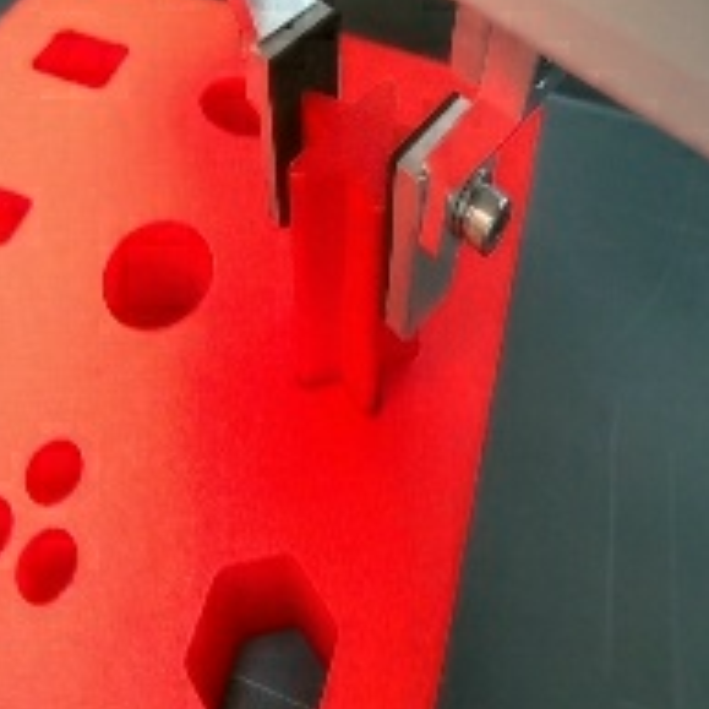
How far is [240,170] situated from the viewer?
204 mm

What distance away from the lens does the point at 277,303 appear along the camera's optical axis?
179mm

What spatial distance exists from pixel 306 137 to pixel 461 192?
4.6 centimetres

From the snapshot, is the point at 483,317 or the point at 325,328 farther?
the point at 483,317

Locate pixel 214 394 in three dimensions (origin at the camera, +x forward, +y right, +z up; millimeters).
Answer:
(164, -40, -9)

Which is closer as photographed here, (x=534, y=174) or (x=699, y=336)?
(x=699, y=336)

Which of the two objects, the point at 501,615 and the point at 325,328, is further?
the point at 501,615

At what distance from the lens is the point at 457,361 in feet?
0.562

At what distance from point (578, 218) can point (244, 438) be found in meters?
0.190

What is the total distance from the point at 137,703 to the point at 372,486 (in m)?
0.069

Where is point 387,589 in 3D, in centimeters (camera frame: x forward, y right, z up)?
(14.0, 0.8, -4.3)

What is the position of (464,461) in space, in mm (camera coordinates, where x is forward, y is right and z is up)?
(157, 30, -22)

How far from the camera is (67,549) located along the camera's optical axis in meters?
0.143

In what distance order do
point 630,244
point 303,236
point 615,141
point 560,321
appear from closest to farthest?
point 303,236, point 560,321, point 630,244, point 615,141

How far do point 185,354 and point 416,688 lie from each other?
0.310ft

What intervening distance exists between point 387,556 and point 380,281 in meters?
0.052

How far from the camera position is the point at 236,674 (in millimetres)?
173

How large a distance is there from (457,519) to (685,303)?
0.164 m

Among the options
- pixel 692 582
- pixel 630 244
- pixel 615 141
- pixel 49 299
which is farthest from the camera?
pixel 615 141

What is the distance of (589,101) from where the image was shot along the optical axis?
31.0 centimetres

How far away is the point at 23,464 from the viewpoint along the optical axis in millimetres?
149

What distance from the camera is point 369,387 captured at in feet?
0.512

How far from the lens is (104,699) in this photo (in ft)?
0.414
